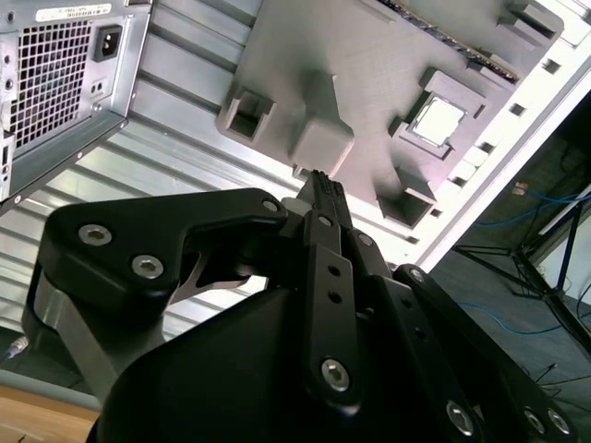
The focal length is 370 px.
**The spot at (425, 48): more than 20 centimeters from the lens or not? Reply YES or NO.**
YES.

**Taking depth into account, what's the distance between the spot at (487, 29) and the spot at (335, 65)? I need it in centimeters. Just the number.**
12

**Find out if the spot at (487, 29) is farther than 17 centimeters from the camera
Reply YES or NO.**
YES.

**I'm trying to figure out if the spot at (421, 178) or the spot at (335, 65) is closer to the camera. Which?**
spot at (335, 65)

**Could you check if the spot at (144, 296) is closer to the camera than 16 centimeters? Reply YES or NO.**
YES.

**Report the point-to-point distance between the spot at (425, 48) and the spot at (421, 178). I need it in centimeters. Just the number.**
12

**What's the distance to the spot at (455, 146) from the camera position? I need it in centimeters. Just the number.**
33

